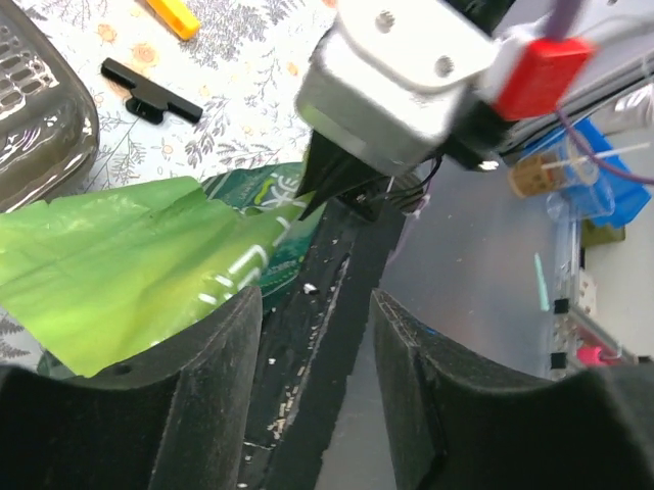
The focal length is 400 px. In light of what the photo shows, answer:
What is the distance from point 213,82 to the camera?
1.495 feet

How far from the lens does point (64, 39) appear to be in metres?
0.38

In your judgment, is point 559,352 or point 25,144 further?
point 559,352

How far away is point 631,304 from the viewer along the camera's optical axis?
7.015ft

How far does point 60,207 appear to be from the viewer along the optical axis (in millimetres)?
212

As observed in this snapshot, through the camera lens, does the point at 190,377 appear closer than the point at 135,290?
Yes

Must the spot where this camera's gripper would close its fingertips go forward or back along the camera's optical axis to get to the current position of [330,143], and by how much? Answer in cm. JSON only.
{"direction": "forward", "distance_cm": 5.1}

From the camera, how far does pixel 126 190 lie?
23.1cm

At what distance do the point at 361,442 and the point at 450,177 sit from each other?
43.8cm

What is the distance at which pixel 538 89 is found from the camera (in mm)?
97

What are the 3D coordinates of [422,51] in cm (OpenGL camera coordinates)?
(2.8, 5.3, -10.6)

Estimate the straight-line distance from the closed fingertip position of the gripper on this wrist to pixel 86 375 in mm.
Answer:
111

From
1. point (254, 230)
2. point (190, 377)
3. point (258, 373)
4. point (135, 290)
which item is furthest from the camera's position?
point (258, 373)

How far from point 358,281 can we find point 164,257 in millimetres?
311

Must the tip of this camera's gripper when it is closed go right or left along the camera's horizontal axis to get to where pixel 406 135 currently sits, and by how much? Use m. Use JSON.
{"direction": "right", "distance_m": 0.025}

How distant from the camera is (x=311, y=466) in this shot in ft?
1.30

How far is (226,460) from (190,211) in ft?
0.56

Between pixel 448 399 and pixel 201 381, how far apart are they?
47 millimetres

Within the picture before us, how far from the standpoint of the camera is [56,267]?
19.5 centimetres

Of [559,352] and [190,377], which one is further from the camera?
[559,352]

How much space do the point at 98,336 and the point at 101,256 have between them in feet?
0.14

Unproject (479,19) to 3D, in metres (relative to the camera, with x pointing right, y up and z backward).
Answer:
(0.069, 0.099, -0.171)

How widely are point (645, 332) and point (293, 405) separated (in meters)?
2.38

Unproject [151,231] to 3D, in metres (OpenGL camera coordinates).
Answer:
(-0.094, 0.010, -0.224)

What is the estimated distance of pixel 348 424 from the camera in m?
0.43

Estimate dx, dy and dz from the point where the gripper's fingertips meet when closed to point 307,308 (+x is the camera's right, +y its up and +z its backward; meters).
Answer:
(-0.012, -0.049, -0.297)

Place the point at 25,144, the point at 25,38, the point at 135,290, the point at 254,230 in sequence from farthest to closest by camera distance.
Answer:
1. the point at 25,38
2. the point at 25,144
3. the point at 254,230
4. the point at 135,290
